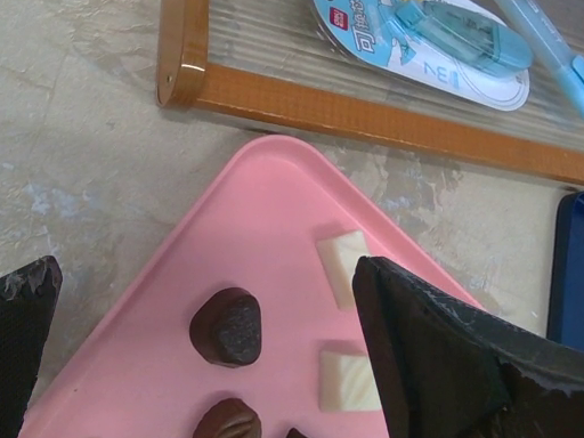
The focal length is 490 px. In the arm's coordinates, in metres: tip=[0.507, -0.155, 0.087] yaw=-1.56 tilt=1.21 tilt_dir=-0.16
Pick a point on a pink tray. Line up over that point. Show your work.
Pink tray: pixel (132, 392)
Going straight down, the gripper lands at: (160, 293)
Error right in the image ≈ -0.008 m
Error up in the image ≈ -0.038 m
Image right, in the arm's axes = (cos(yaw), sin(yaw)) = (cos(-1.56), sin(-1.56)) = (0.011, -1.000)
Image up, in the arm's axes = (-sin(yaw), cos(yaw)) = (1.000, 0.011)
Move = error right × image right + error up × image up = -0.008 × (0.011, -1.000) + (-0.038) × (1.000, 0.011) = (-0.038, 0.008) m
Goal = tip + move = (0.507, -0.155) + (-0.038, 0.008) = (0.469, -0.147) m
Distance to move = √((-0.038)² + 0.008²) = 0.039 m
Already lined up (within 0.02 m)? 0.039 ≥ 0.02, so no
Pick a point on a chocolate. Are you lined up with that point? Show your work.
Chocolate: pixel (226, 323)
Going straight down, the gripper lands at: (160, 293)
Error right in the image ≈ 0.024 m
Error up in the image ≈ -0.011 m
Image right, in the arm's axes = (cos(yaw), sin(yaw)) = (cos(-1.56), sin(-1.56)) = (0.011, -1.000)
Image up, in the arm's axes = (-sin(yaw), cos(yaw)) = (1.000, 0.011)
Move = error right × image right + error up × image up = 0.024 × (0.011, -1.000) + (-0.011) × (1.000, 0.011) = (-0.011, -0.024) m
Goal = tip + move = (0.507, -0.155) + (-0.011, -0.024) = (0.496, -0.179) m
Distance to move = √((-0.011)² + (-0.024)²) = 0.026 m
Lined up (within 0.02 m)? 0.026 ≥ 0.02, so no
